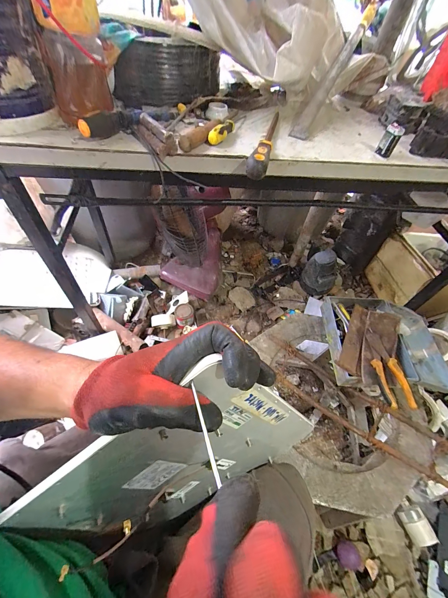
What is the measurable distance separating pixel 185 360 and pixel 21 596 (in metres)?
0.223

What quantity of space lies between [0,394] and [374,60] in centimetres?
87.9

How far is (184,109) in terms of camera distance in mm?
463

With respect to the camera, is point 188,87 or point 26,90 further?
point 188,87

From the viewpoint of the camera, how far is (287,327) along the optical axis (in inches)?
25.04

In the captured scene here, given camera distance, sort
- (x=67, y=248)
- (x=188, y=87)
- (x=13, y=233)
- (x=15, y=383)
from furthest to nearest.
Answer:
1. (x=67, y=248)
2. (x=13, y=233)
3. (x=188, y=87)
4. (x=15, y=383)

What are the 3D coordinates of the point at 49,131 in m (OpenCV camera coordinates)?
(-0.268, -0.256, 0.385)

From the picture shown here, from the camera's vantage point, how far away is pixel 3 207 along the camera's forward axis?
30.95 inches

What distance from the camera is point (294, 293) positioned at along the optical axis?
114.7 centimetres

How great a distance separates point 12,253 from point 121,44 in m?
0.832

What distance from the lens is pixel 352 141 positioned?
0.500 metres

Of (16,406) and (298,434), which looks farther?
(298,434)

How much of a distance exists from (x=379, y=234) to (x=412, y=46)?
64.7 centimetres

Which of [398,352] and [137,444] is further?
[398,352]

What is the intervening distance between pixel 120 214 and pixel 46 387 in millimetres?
921

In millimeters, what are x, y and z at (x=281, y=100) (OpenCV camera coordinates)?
(140, -479, 606)

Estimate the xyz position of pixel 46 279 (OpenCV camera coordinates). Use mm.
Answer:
(-688, -76, 971)

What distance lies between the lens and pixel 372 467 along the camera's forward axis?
0.473 m

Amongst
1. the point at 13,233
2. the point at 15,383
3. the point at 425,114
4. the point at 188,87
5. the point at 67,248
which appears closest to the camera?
the point at 15,383

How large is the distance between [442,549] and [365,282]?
946mm

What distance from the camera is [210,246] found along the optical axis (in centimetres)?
100.1

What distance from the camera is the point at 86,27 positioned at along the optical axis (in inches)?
12.62

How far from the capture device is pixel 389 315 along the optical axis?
1.970 feet
